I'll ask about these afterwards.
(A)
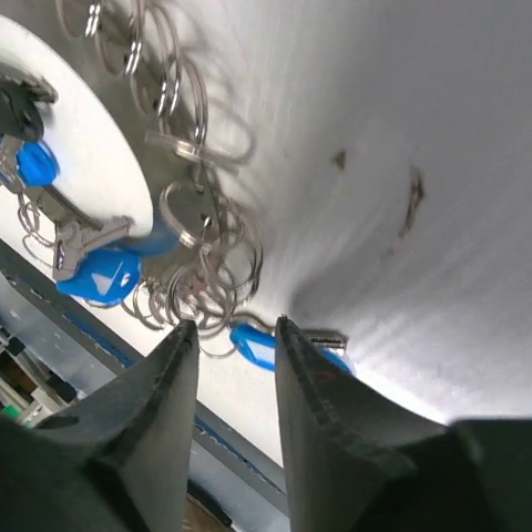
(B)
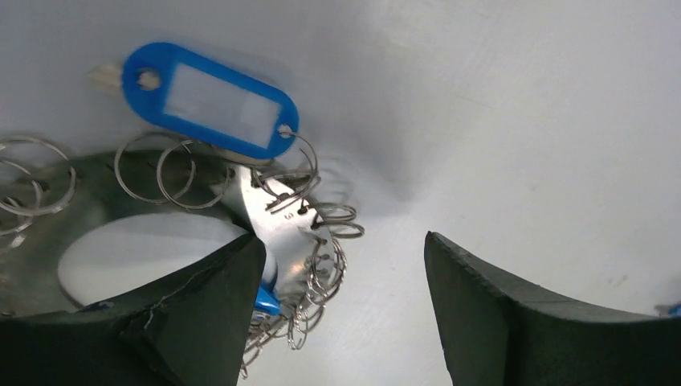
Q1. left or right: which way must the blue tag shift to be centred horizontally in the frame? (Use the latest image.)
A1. Right

